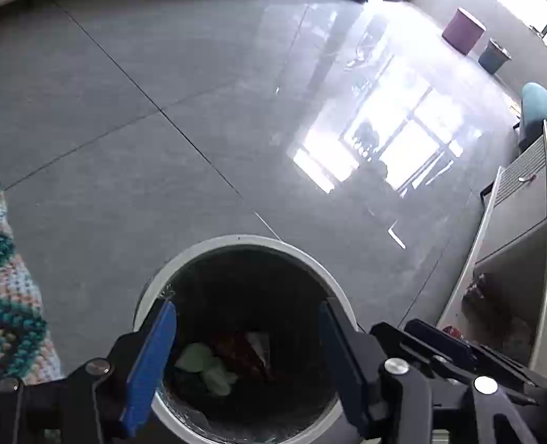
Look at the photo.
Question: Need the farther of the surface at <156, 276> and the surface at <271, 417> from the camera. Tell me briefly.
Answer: The surface at <271, 417>, by depth.

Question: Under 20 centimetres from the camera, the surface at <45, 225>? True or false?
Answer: False

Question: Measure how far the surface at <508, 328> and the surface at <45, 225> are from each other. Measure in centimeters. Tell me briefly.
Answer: About 105.5 centimetres apart.

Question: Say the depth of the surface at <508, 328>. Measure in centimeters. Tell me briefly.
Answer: The depth is 58.1 centimetres.

